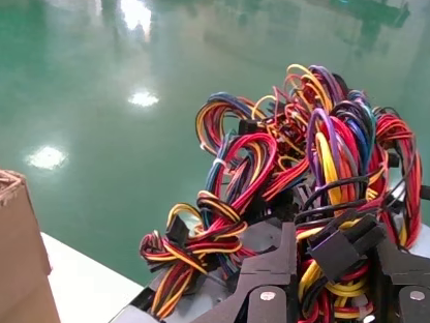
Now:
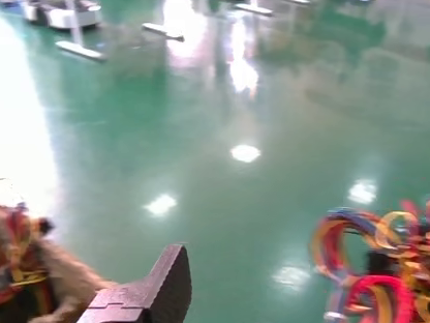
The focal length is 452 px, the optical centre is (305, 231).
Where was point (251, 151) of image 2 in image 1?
[149, 95]
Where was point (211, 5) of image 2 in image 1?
out of view
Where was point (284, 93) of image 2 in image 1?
[182, 33]
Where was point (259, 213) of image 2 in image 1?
[160, 154]
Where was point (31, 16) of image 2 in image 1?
out of view
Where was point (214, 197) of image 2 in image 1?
[110, 138]
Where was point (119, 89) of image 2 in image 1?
out of view
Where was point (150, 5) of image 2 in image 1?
out of view
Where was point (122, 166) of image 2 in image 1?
[2, 105]
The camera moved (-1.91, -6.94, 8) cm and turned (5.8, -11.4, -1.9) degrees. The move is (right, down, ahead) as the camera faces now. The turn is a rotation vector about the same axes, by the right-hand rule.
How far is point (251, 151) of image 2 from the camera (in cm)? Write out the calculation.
Same point in image 1: (149, 95)
Lens distortion: small
Corrected for the turn = (149, 95) rotated by (-5.8, 11.4, 1.9) degrees = (250, 145)
Parallax in y = 145 − 151 = -6 px, too small to triangulate
Depth by eye ≈ 256.1 cm
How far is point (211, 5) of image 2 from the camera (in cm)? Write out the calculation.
Same point in image 1: out of view, so can't triangulate
Depth by eye ≈ 517.5 cm
